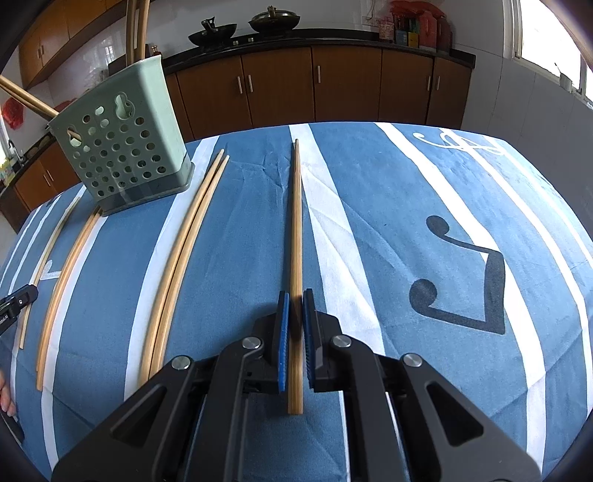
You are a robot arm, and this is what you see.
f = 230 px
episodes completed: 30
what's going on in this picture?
a black gripper is positioned around a wooden chopstick on a blue and white tablecloth, with more chopsticks and a green holder nearby and kitchen cabinets behind.

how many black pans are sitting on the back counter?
two

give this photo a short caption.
a robot gripper lines up with a wooden chopstick on a striped blue tablecloth in a kitchen.

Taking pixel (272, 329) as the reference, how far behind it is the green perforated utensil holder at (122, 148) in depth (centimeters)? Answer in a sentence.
The green perforated utensil holder at (122, 148) is more remote from the camera than pixel (272, 329) by 7.0 centimeters.

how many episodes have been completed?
30 episodes

